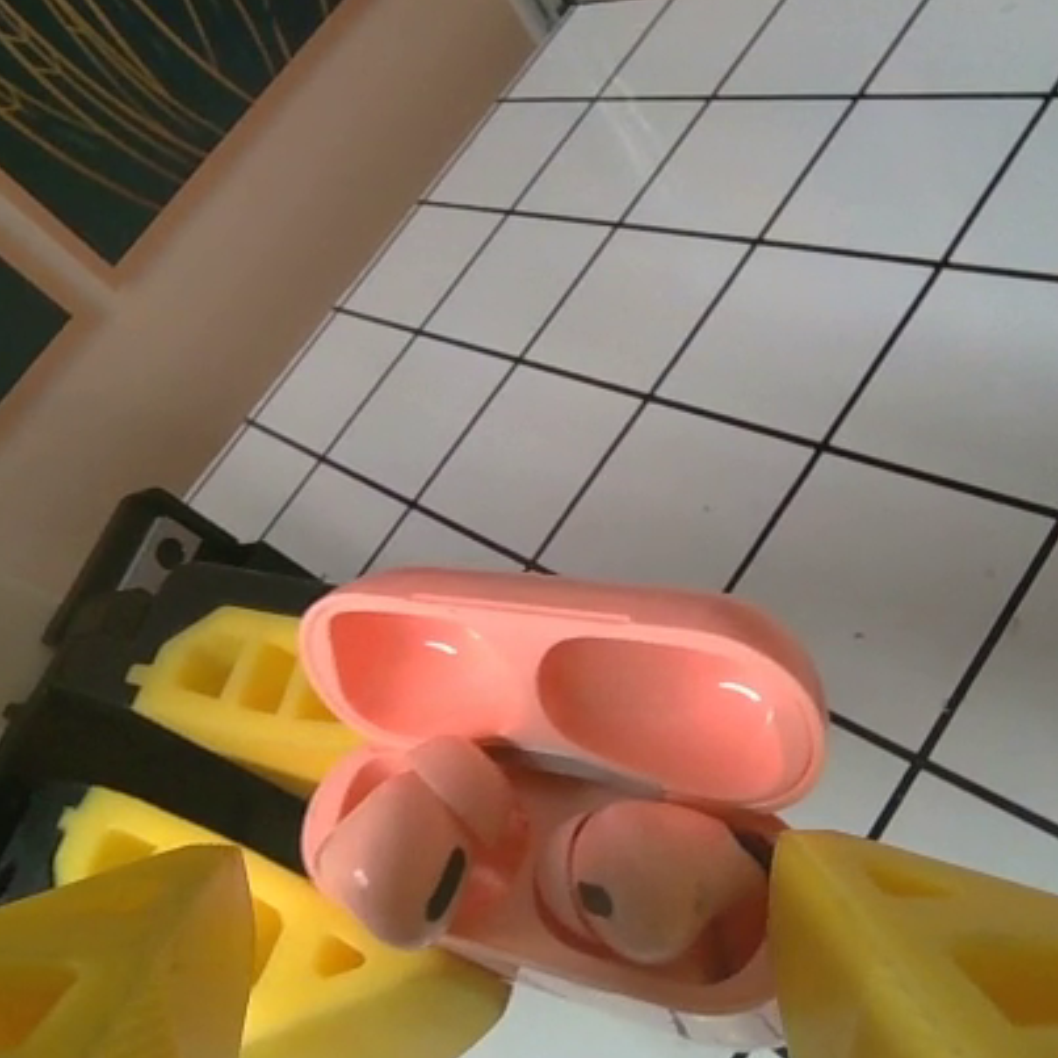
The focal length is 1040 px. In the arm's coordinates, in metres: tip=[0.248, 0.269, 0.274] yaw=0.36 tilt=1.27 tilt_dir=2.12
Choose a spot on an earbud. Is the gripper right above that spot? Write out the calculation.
Earbud: pixel (636, 872)
Where the gripper would land: (580, 941)
Offset right in the image ≈ 0.008 m
Offset up in the image ≈ 0.004 m
Image right, in the arm's axes = (cos(yaw), sin(yaw)) = (cos(0.36), sin(0.36)) = (0.936, 0.352)
Image up, in the arm's axes = (-sin(yaw), cos(yaw)) = (-0.352, 0.936)
Move = offset right × image right + offset up × image up = 0.008 × (0.936, 0.352) + 0.004 × (-0.352, 0.936) = (0.006, 0.007) m
New position = tip + move = (0.248, 0.269) + (0.006, 0.007) = (0.254, 0.276) m
Distance to move = √(0.006² + 0.007²) = 0.009 m
Lined up (within 0.02 m)? 0.009 < 0.02, so yes
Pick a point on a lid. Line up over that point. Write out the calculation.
Lid: pixel (678, 694)
Where the gripper would land: (580, 941)
Offset right in the image ≈ 0.017 m
Offset up in the image ≈ 0.018 m
Image right, in the arm's axes = (cos(yaw), sin(yaw)) = (cos(0.36), sin(0.36)) = (0.936, 0.352)
Image up, in the arm's axes = (-sin(yaw), cos(yaw)) = (-0.352, 0.936)
Move = offset right × image right + offset up × image up = 0.017 × (0.936, 0.352) + 0.018 × (-0.352, 0.936) = (0.010, 0.023) m
New position = tip + move = (0.248, 0.269) + (0.010, 0.023) = (0.258, 0.292) m
Distance to move = √(0.010² + 0.023²) = 0.025 m
Lined up to begin with (within 0.02 m)? 0.025 ≥ 0.02, so no
